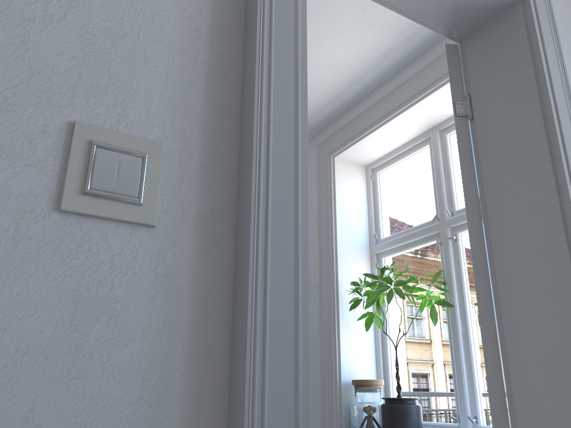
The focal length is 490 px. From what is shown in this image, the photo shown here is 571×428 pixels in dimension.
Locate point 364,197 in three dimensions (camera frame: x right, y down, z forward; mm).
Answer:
(592, -153, 3686)

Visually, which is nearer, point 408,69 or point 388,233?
point 408,69

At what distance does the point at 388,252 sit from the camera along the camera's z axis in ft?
11.3

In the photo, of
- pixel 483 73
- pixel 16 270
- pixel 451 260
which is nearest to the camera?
pixel 16 270

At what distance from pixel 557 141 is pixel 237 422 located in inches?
42.0

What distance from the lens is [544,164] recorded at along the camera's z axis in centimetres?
125

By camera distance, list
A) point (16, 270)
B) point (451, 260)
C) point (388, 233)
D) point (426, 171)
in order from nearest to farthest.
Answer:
point (16, 270), point (451, 260), point (426, 171), point (388, 233)

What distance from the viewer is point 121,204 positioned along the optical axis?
659mm

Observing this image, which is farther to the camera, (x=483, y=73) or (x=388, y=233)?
(x=388, y=233)

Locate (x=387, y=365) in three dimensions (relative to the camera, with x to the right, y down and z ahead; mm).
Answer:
(671, 971, 3245)

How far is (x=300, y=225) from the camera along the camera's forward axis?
0.75 m

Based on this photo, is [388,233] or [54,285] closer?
[54,285]

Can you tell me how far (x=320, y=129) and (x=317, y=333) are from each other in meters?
1.54

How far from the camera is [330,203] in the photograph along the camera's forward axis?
140 inches

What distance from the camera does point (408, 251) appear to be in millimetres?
3302

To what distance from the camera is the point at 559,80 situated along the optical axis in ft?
4.38

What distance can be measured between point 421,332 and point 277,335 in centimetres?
261

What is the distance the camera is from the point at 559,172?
1.22 meters

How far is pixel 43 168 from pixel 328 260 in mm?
2892

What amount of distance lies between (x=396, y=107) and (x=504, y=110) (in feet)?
5.70

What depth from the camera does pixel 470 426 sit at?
260cm

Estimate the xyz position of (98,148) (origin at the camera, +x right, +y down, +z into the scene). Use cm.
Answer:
(-25, -9, 66)

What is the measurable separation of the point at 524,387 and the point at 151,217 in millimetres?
1007
